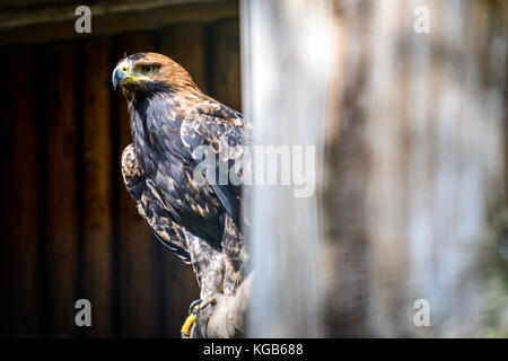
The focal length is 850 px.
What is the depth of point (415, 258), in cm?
130.7
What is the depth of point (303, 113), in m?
1.334
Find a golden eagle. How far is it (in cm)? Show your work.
Pixel: (177, 166)
Edge pixels: (146, 53), (225, 292)
Size in pixels = √((225 − 146)² + (292 − 53)²) = 252 px
Real size ≈ 58.0 cm
Depth = focal length × real size / size in pixels = 850 × 58.0 / 252 = 195.6 cm
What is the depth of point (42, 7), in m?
2.262
